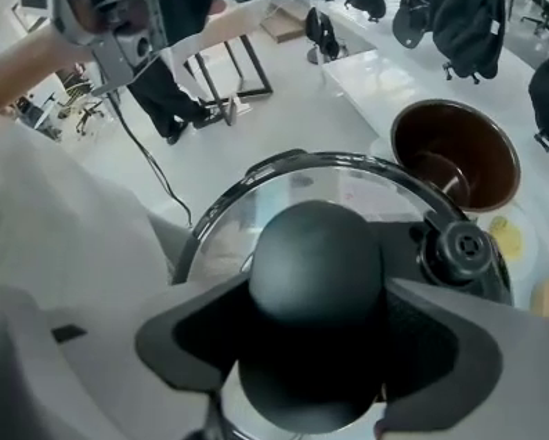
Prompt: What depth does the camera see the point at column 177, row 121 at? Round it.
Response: Close to 5 feet.

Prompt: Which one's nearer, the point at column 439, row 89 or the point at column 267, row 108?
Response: Closer: the point at column 439, row 89

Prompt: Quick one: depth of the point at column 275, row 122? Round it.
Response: Roughly 5 feet.

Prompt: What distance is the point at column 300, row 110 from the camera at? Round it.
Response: Close to 5 feet.

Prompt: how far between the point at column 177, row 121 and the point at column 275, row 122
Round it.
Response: ~3 feet

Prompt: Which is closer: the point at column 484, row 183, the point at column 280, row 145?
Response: Looks like the point at column 484, row 183.

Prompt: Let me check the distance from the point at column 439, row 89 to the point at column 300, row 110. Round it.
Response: It's about 4 feet.

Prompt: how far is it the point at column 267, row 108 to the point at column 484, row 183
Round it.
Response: roughly 5 feet

